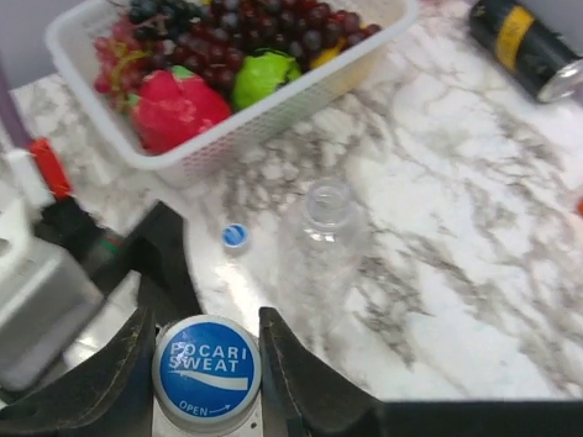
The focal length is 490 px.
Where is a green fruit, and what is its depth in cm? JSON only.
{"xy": [266, 77], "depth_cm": 50.5}
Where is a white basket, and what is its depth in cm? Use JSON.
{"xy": [255, 121], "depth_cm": 49.6}
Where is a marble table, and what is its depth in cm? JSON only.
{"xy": [474, 315], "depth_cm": 45.6}
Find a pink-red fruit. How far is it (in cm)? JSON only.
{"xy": [174, 105], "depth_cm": 48.8}
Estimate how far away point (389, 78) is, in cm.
59.2
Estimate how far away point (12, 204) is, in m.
0.16
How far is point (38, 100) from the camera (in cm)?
64.5
